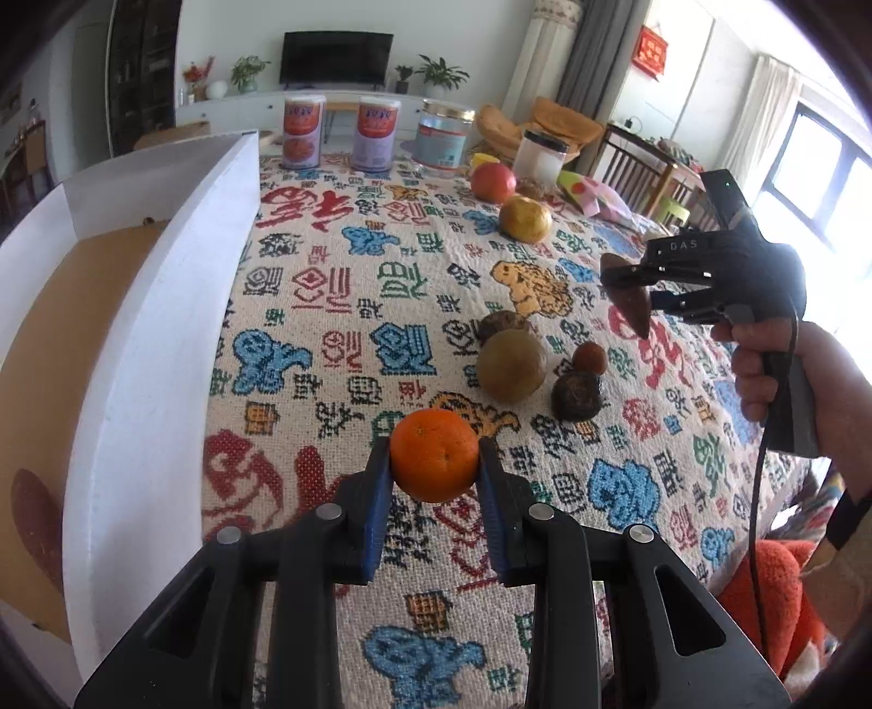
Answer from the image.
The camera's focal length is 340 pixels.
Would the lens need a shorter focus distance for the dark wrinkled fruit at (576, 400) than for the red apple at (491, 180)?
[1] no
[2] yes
2

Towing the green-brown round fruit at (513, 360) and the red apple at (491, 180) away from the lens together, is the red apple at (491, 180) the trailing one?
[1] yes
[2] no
2

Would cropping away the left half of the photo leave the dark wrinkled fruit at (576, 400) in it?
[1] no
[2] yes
2

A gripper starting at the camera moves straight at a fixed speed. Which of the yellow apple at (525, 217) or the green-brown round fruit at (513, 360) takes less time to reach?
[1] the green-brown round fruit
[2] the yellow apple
1

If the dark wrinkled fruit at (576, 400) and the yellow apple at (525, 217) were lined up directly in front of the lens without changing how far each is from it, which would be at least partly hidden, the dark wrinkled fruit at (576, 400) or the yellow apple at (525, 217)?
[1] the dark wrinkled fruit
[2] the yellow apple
2

